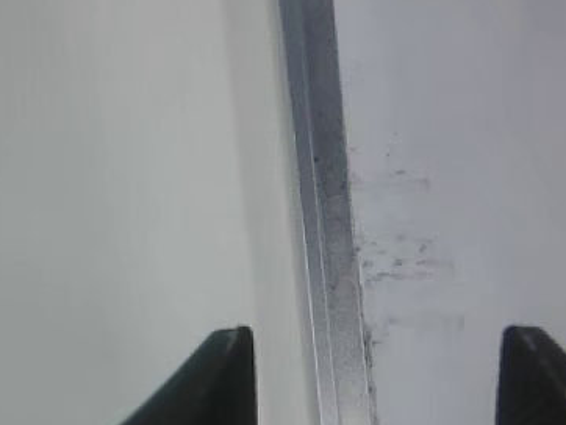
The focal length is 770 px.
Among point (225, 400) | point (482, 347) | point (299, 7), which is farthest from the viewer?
point (482, 347)

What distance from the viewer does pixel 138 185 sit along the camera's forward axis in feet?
0.80

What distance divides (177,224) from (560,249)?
12.6 cm

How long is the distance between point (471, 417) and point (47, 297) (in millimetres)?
142

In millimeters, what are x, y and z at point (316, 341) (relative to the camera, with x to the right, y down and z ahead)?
(11, 42, 252)

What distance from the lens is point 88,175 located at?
0.790 feet

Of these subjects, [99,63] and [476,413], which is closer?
[99,63]

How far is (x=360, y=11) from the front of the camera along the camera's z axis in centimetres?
23.4

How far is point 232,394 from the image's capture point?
0.10 meters

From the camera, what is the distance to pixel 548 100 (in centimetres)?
24.3

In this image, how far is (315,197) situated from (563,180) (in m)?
0.08

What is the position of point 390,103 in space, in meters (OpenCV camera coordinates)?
(0.034, -0.034, 0.239)

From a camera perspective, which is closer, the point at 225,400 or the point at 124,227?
the point at 225,400

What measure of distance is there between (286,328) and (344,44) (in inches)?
3.68

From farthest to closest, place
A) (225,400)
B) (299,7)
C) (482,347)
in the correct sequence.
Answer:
(482,347)
(299,7)
(225,400)

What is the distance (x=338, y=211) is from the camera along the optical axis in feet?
0.80

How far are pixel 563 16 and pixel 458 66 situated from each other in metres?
0.04

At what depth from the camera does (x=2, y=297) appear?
0.801ft

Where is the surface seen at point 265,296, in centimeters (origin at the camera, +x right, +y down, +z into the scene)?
(-0.6, 2.7, 25.1)

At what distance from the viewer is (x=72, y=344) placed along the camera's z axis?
248 millimetres

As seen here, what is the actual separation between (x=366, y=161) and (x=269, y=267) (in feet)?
0.15

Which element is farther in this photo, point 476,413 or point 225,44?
point 476,413

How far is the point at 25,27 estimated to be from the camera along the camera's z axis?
232 mm
